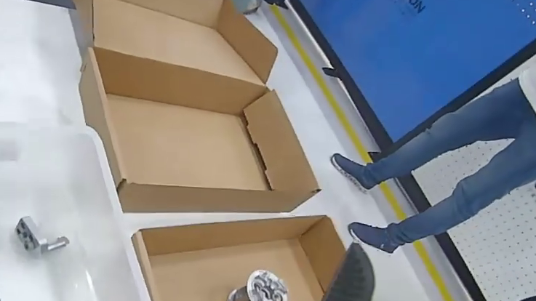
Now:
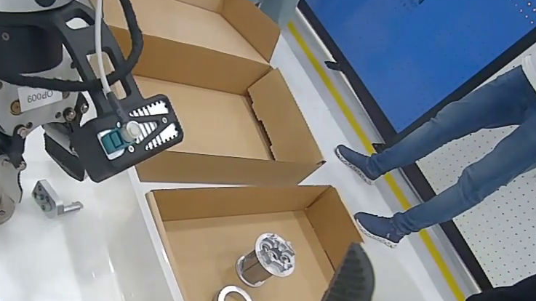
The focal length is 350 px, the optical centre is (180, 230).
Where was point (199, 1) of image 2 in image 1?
[195, 17]
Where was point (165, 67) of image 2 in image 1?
[158, 89]
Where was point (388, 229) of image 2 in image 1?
[382, 240]
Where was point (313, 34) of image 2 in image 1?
[311, 39]
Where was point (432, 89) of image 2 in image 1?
[429, 99]
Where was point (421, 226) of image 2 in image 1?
[415, 237]
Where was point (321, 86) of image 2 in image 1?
[317, 92]
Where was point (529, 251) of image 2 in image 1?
[522, 264]
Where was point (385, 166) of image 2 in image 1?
[380, 175]
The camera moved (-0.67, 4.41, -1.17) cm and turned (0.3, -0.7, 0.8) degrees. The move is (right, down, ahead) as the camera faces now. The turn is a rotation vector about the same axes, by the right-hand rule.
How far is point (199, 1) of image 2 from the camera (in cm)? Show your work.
Same point in image 1: (195, 17)
Lens distortion: too large to triangulate
Depth by eye ≈ 67.2 cm
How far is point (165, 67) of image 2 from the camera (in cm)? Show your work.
Same point in image 1: (158, 89)
Lens distortion: small
Without the rotation = (158, 89) rotated by (-0.3, 0.7, -0.8) degrees = (160, 92)
Disparity in y = 92 - 67 = 25 px
Pixels from centre = 92 - 230 = -138 px
Depth = (focal length * move down - pixels from centre * move ahead) / disparity = (350 * 4.41 - (-138) * (-1.17)) / 25 = (1543.5 - 161.46) / 25 = 1382.04 / 25 = 55.3 cm
